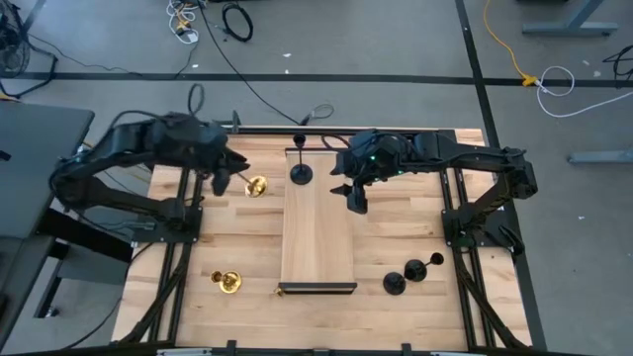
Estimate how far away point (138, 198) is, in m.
0.83
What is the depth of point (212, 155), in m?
0.65
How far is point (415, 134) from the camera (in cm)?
62.9
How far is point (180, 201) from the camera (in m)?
0.93
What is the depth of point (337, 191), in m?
0.74
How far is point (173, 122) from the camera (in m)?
0.56
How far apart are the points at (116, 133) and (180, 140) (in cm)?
12.7
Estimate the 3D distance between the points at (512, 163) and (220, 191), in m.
0.58
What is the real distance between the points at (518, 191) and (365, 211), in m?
0.32
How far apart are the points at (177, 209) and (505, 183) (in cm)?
85.8
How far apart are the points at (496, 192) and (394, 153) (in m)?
0.33
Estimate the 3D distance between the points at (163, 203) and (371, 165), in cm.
60.3
